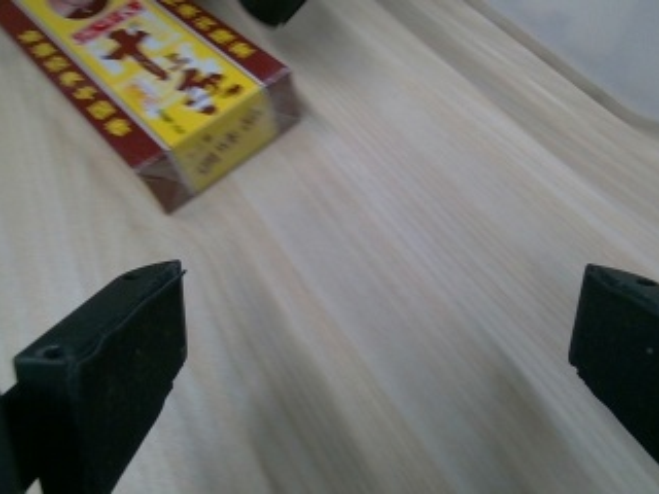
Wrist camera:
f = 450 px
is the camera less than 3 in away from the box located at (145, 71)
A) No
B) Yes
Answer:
A)
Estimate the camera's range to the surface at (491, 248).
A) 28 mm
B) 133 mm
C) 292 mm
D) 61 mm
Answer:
B)
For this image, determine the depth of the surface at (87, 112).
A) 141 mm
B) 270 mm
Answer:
A)
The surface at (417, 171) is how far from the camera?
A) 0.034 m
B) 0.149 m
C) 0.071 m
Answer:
B)
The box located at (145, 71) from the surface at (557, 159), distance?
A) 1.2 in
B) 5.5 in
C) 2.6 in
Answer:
B)
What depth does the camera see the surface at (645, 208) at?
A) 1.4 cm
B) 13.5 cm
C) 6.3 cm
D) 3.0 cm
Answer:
B)
